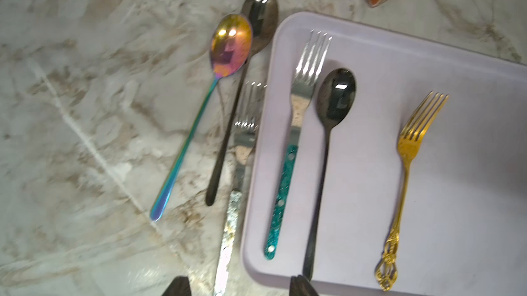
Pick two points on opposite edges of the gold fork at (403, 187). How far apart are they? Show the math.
True span ≈ 21.1 cm
Edges: (376, 280), (431, 91)
Apparent span = √((431 - 376)² + (280 - 91)²) = 197 px
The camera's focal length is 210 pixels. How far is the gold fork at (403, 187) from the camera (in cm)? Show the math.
Depth = focal length · true span / apparent span = 210 · 21.1 / 197 = 22.5 cm
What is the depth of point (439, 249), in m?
0.246
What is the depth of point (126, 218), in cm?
21.9
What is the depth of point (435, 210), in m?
0.245
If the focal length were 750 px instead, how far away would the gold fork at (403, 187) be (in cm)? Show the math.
Depth = focal length · true span / apparent span = 750 · 21.1 / 197 = 80.3 cm
